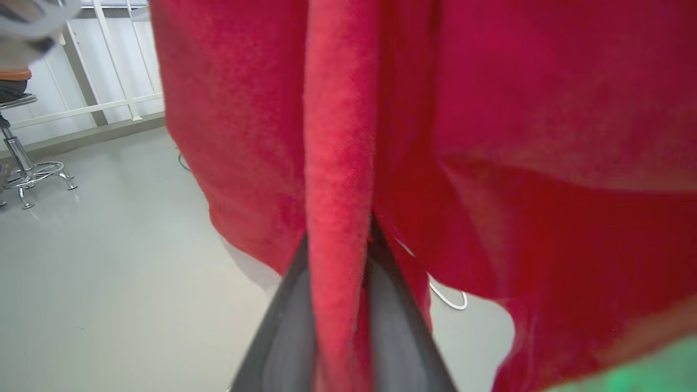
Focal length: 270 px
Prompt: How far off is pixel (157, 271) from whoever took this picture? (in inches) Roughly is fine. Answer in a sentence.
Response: Relative to the camera, pixel (157, 271) sits at a depth of 33 inches.

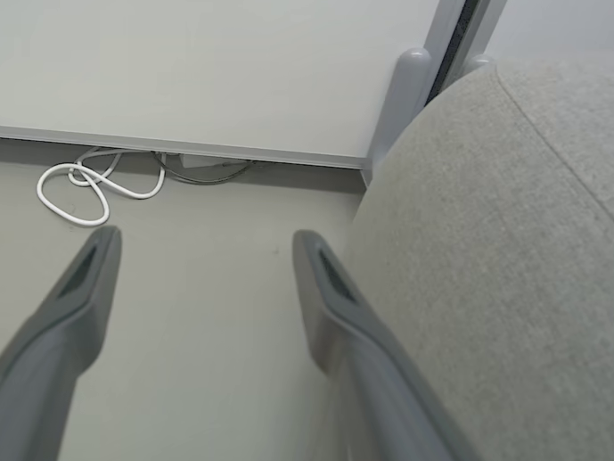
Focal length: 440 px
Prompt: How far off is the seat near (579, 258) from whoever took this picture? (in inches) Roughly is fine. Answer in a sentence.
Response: Relative to the camera, the seat near (579, 258) sits at a depth of 7 inches.

